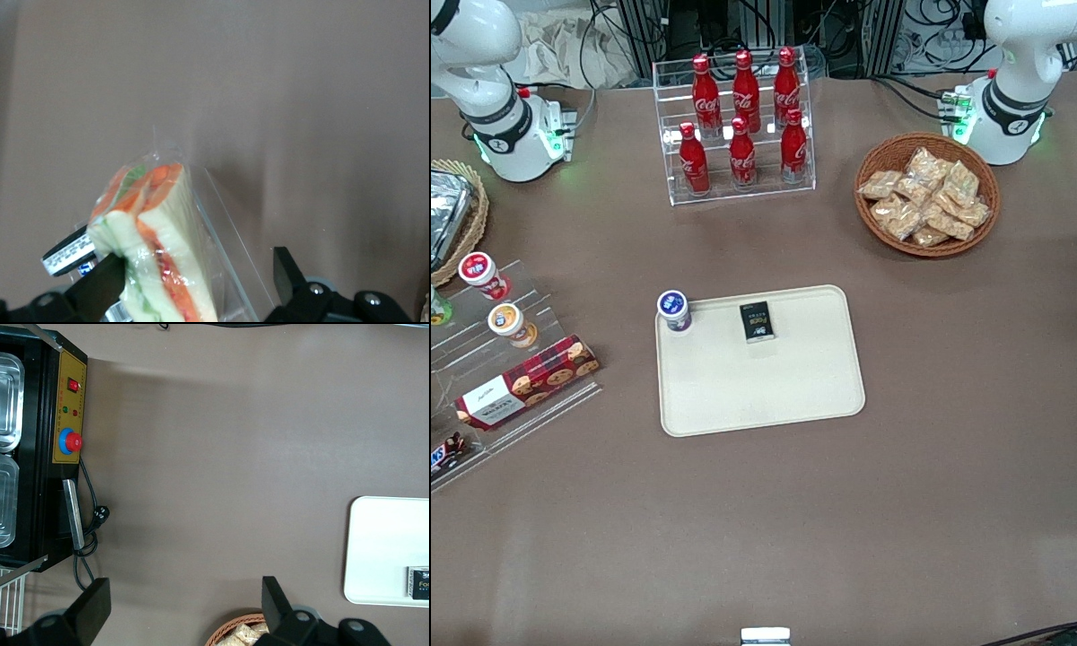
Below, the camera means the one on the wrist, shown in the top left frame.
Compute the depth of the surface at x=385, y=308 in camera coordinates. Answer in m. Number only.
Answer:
0.084
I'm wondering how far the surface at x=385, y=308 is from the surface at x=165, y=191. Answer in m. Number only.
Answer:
0.106
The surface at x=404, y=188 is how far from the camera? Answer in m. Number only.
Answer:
0.334
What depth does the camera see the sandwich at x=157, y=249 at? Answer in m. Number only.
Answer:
0.130
